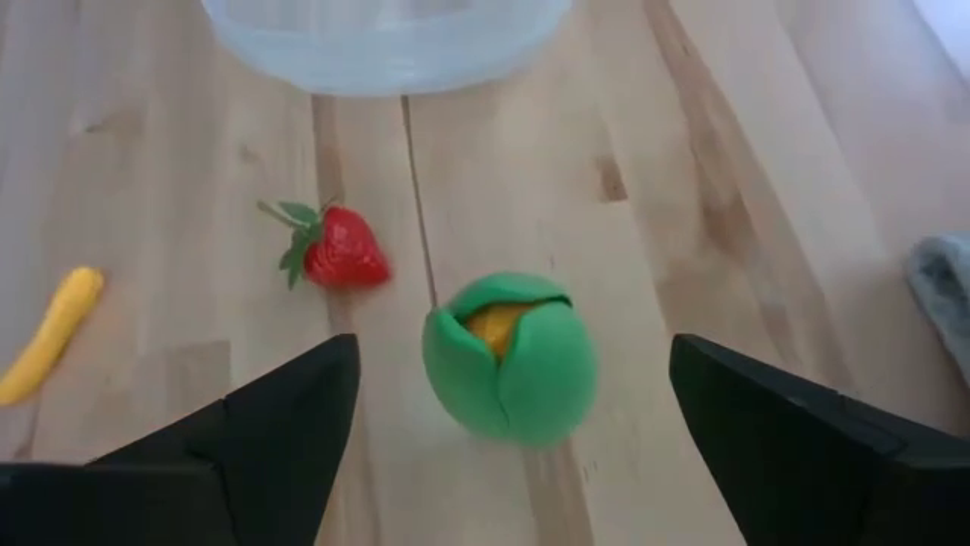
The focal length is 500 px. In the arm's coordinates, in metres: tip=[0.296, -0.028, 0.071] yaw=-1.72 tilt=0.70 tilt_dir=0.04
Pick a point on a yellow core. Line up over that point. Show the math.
Yellow core: pixel (490, 325)
Going straight down, the gripper lands at: (529, 356)
Offset right in the picture ≈ -0.008 m
Offset up in the picture ≈ 0.006 m
Picture right, in the arm's axes = (cos(yaw), sin(yaw)) = (cos(-1.72), sin(-1.72)) = (-0.149, -0.989)
Picture up, in the arm's axes = (-sin(yaw), cos(yaw)) = (0.989, -0.149)
Move = offset right * picture right + offset up * picture up = -0.008 * (-0.149, -0.989) + 0.006 * (0.989, -0.149) = (0.007, 0.007) m
Target = tip + move = (0.296, -0.028) + (0.007, 0.007) = (0.303, -0.021) m
Distance to move = sqrt(0.007^2 + 0.007^2) = 0.010 m
Lined up to begin with (within 0.02 m)? 0.010 < 0.02, so yes
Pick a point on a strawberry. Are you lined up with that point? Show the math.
Strawberry: pixel (335, 257)
Going straight down, the gripper lands at: (529, 356)
Offset right in the picture ≈ -0.073 m
Offset up in the picture ≈ 0.046 m
Picture right, in the arm's axes = (cos(yaw), sin(yaw)) = (cos(-1.72), sin(-1.72)) = (-0.149, -0.989)
Picture up, in the arm's axes = (-sin(yaw), cos(yaw)) = (0.989, -0.149)
Move = offset right * picture right + offset up * picture up = -0.073 * (-0.149, -0.989) + 0.046 * (0.989, -0.149) = (0.056, 0.065) m
Target = tip + move = (0.296, -0.028) + (0.056, 0.065) = (0.352, 0.037) m
Distance to move = sqrt(0.056^2 + 0.065^2) = 0.086 m
Lined up (within 0.02 m)? 0.086 >= 0.02, so no
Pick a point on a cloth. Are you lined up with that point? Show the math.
Cloth: pixel (937, 266)
Going straight down, the gripper lands at: (529, 356)
Offset right in the picture ≈ 0.142 m
Offset up in the picture ≈ 0.042 m
Picture right, in the arm's axes = (cos(yaw), sin(yaw)) = (cos(-1.72), sin(-1.72)) = (-0.149, -0.989)
Picture up, in the arm's axes = (-sin(yaw), cos(yaw)) = (0.989, -0.149)
Move = offset right * picture right + offset up * picture up = 0.142 * (-0.149, -0.989) + 0.042 * (0.989, -0.149) = (0.020, -0.147) m
Target = tip + move = (0.296, -0.028) + (0.020, -0.147) = (0.316, -0.175) m
Distance to move = sqrt(0.020^2 + (-0.147)^2) = 0.148 m
Lined up (within 0.02 m)? 0.148 >= 0.02, so no
